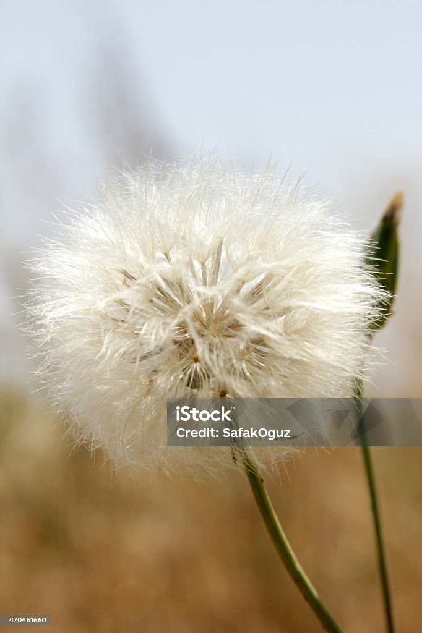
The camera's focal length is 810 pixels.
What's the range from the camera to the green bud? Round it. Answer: 13 centimeters
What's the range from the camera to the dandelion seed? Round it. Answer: 11 centimeters
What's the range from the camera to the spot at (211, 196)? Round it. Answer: 13 centimeters
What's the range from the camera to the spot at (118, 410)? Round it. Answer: 12 centimeters
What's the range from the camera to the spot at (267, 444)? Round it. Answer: 12 centimeters
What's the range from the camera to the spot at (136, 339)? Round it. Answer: 12 centimeters
